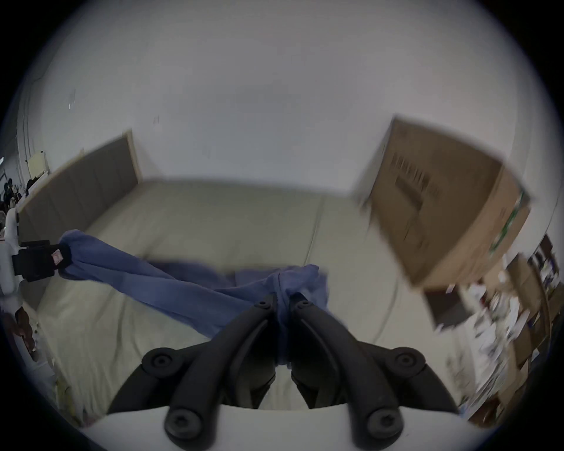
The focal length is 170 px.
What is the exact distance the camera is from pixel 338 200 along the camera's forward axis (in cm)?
76.9

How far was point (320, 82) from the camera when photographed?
1.756 ft

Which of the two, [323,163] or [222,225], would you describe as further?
[323,163]

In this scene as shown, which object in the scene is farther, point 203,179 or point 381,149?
point 203,179

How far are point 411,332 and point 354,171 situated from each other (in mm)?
764

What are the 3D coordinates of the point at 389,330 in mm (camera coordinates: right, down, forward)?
(274, 264, 310)

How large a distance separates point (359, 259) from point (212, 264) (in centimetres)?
44.7

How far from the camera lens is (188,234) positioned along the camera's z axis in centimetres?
50.8

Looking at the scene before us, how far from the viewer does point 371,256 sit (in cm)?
50.5

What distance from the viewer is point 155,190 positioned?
0.717 meters

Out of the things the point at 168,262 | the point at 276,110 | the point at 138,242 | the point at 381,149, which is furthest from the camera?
the point at 381,149

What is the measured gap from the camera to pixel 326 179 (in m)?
0.848

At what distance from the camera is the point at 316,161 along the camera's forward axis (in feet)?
2.591

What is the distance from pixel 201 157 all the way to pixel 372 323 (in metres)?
1.030

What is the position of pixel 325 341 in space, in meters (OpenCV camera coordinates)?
(0.018, 0.048, 0.058)

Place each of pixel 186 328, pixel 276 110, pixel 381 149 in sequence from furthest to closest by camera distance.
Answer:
1. pixel 381 149
2. pixel 276 110
3. pixel 186 328

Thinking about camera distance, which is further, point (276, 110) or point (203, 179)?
point (203, 179)

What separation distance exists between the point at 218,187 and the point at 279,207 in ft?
1.098

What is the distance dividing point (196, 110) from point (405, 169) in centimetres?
100.5

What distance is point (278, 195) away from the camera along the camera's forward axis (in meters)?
0.741

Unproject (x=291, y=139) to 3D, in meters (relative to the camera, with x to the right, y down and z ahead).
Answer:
(0.045, -0.415, 0.728)

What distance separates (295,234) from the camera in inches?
21.86

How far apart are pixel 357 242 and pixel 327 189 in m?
0.394
